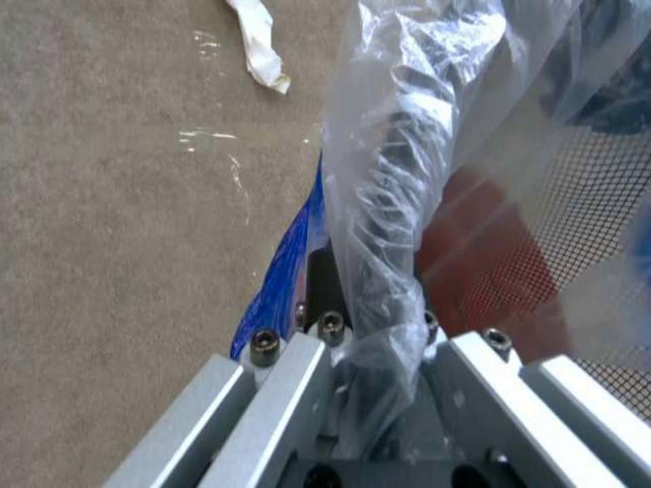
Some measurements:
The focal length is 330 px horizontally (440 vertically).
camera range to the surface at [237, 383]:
8 centimeters
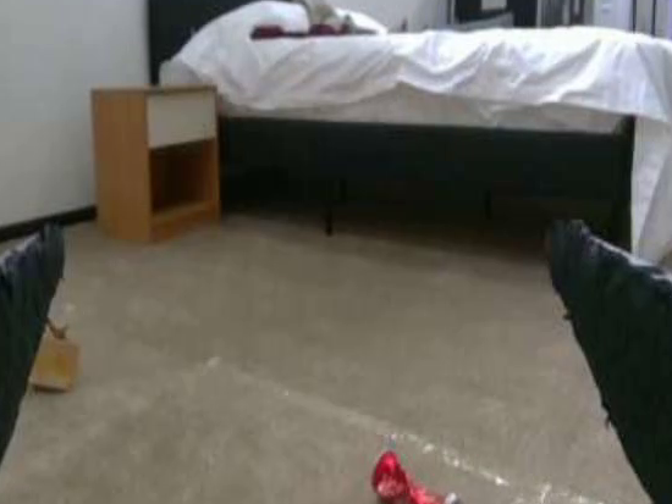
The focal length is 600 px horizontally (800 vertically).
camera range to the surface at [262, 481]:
93 centimeters
